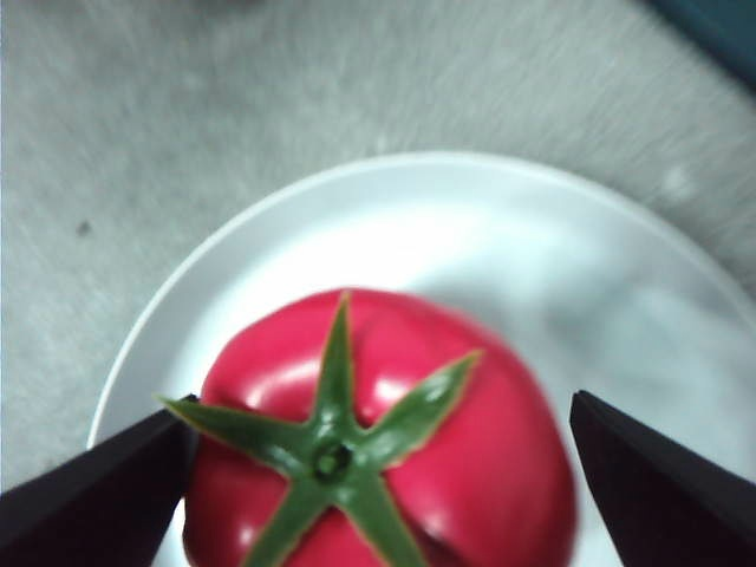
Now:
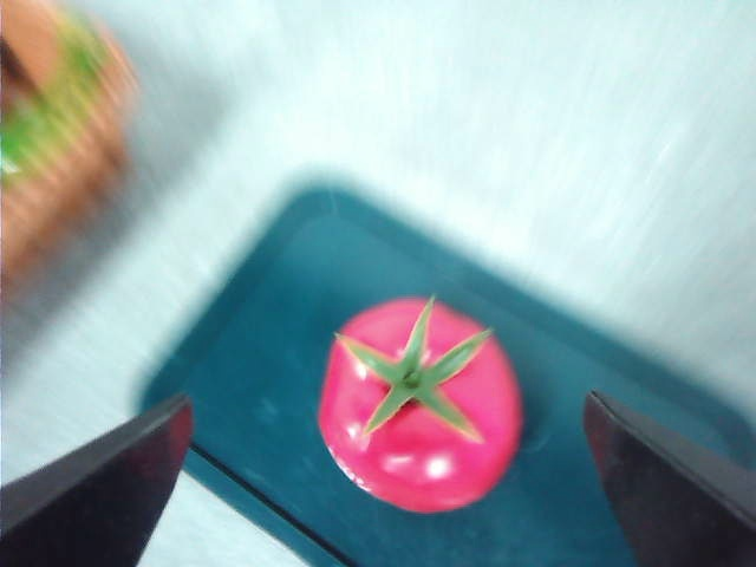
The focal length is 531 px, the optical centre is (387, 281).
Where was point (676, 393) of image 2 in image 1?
out of view
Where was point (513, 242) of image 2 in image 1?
out of view
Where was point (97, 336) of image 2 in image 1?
out of view
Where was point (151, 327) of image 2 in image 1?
out of view
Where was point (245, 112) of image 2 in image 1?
out of view
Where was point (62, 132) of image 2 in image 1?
out of view
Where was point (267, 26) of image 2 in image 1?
out of view
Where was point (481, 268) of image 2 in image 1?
out of view
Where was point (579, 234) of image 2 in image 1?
out of view
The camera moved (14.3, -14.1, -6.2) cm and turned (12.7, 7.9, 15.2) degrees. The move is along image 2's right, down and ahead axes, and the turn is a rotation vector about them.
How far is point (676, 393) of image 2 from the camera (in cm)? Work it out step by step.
Same point in image 1: out of view, so can't triangulate
Depth by eye ≈ 24.0 cm
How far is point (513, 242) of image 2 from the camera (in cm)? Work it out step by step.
Same point in image 1: out of view, so can't triangulate
Depth by eye ≈ 27.2 cm
